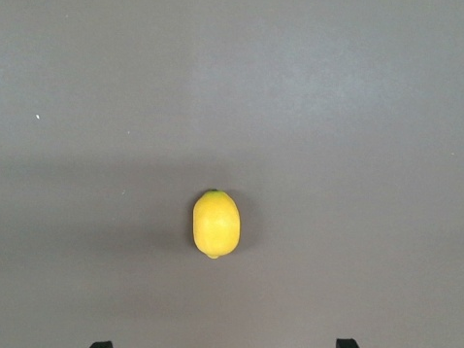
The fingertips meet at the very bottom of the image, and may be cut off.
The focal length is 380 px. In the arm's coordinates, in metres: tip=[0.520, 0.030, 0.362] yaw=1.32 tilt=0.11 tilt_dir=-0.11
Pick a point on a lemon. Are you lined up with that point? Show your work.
Lemon: at (215, 213)
Spot straight below the gripper: (235, 193)
Gap right in the image ≈ -0.024 m
Gap up in the image ≈ -0.014 m
Image right, in the arm's axes = (cos(yaw), sin(yaw)) = (cos(1.32), sin(1.32)) = (0.248, 0.969)
Image up, in the arm's axes = (-sin(yaw), cos(yaw)) = (-0.969, 0.248)
Move = gap right * image right + gap up * image up = -0.024 * (0.248, 0.969) + (-0.014) * (-0.969, 0.248) = (0.008, -0.027) m
New position = tip + move = (0.520, 0.030) + (0.008, -0.027) = (0.528, 0.003) m
Distance to move = sqrt(0.008^2 + (-0.027)^2) = 0.028 m
Lined up (within 0.02 m)? 0.028 >= 0.02, so no
